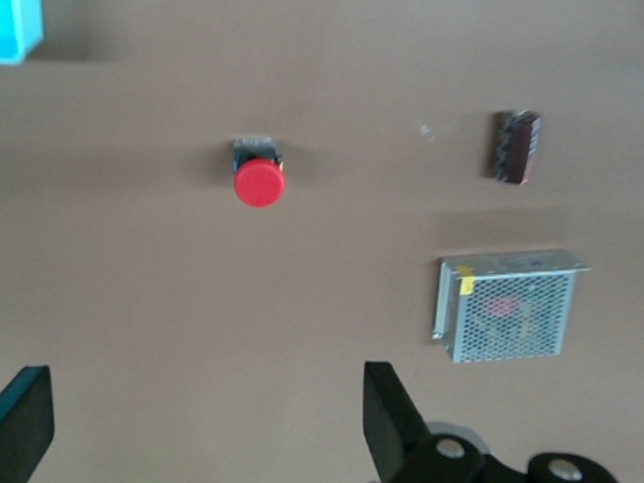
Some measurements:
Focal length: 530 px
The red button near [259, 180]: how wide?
3.8cm
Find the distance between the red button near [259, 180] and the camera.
40.4cm
